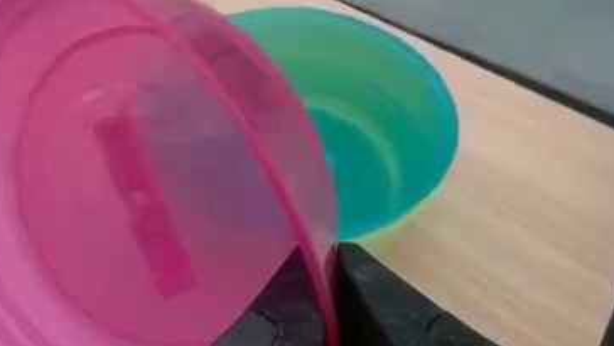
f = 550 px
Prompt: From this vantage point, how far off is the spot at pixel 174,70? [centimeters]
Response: about 13 centimeters

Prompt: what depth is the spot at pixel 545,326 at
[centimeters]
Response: about 22 centimeters

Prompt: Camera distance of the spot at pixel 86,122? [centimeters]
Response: about 14 centimeters

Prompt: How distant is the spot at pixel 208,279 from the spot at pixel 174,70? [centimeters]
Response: about 5 centimeters

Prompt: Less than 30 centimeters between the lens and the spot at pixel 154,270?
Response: yep

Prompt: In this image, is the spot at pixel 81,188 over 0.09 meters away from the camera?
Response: yep

